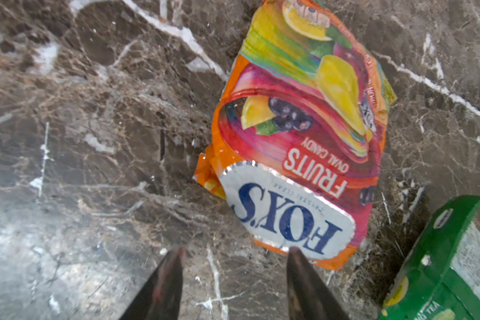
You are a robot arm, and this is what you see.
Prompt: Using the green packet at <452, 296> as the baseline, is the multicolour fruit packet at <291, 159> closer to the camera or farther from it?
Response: closer

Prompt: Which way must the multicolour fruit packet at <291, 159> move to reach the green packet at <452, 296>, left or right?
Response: right

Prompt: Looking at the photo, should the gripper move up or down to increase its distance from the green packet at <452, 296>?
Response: up

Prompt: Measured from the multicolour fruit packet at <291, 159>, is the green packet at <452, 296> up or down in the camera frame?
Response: down

